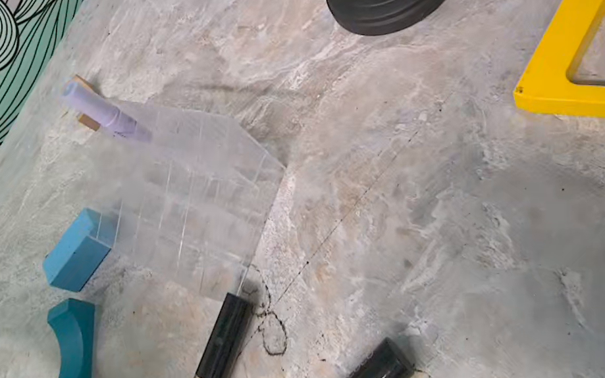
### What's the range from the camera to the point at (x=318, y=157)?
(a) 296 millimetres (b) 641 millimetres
(a)

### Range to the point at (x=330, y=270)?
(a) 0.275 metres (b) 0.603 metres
(a)

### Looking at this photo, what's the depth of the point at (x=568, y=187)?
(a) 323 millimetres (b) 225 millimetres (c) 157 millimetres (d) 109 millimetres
(b)

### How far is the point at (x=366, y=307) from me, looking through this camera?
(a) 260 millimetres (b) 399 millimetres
(a)

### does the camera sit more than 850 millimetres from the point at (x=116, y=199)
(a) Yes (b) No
(b)

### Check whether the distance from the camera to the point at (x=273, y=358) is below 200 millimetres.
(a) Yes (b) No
(b)

